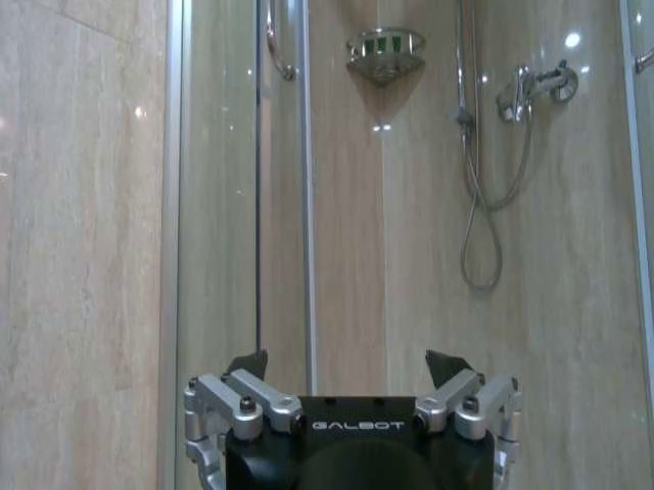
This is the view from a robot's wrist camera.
Question: How far into the scene is the hose near (487,208), counting from the camera in centimetres?
Answer: 110 cm, roughly.

Question: Estimate the camera's range to pixel (617,276). Answer in centimetres.
Answer: The depth is 85 cm.

Question: Could you estimate how far pixel (602,320) is from the camera in centimetres?
Answer: About 87 cm.

Question: At what distance from the camera does pixel (28,235) appear in centimetres?
Answer: Its depth is about 65 cm.

Question: Estimate how far from the lens pixel (227,230) is. Answer in centimetres.
Answer: It's roughly 90 cm from the lens.

Question: depth check: pixel (63,272) vs pixel (401,188), which is farther
Answer: It would be pixel (401,188).

